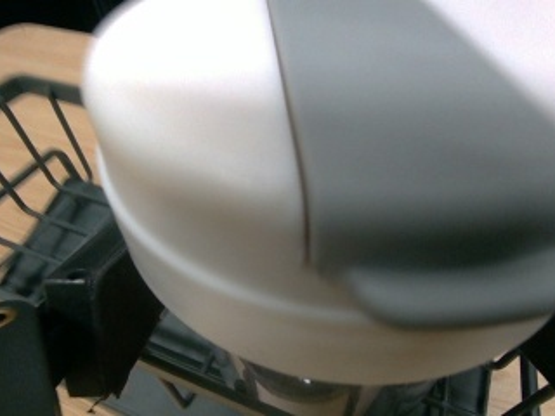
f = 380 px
What's the range from the camera to the spot at (39, 123)?
1. 79 millimeters
2. 164 millimeters
3. 341 millimeters
4. 710 millimeters
3. 341 millimeters

please estimate depth for the spot at (82, 203)
1. 369 millimeters
2. 238 millimeters
2. 238 millimeters

Quick one: depth of the spot at (51, 49)?
1. 458 millimeters
2. 133 millimeters
3. 247 millimeters
4. 848 millimeters
1. 458 millimeters

How far would I have to move to get from the spot at (0, 52) to the spot at (510, 389) in a straight line?
1. 593 millimeters
2. 1136 millimeters
3. 2177 millimeters
1. 593 millimeters

